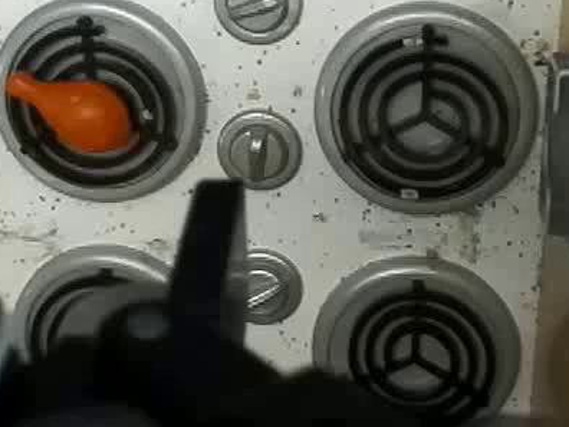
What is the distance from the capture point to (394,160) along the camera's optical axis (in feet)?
2.12

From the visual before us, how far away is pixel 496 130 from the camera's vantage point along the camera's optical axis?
24.82 inches

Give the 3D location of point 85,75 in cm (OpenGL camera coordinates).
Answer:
(-12.0, 8.4, -64.3)

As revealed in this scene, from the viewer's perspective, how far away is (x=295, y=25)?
2.052 feet

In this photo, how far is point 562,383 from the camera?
605 mm

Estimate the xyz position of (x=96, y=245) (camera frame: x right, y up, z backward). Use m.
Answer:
(-0.122, -0.020, -0.709)

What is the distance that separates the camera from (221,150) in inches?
26.26

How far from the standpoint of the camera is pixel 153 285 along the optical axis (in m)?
0.70

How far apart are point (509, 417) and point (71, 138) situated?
0.34 m

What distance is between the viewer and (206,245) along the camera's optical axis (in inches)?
5.23

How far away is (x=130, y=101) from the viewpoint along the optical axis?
0.64 metres

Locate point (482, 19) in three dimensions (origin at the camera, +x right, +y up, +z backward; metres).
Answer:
(0.117, 0.114, -0.607)

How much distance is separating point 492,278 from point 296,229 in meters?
0.13

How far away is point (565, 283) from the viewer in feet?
1.92

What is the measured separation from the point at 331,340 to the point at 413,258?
0.08 m

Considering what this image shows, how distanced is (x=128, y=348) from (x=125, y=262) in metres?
0.60

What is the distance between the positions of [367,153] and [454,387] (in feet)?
0.57

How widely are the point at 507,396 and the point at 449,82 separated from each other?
0.22m
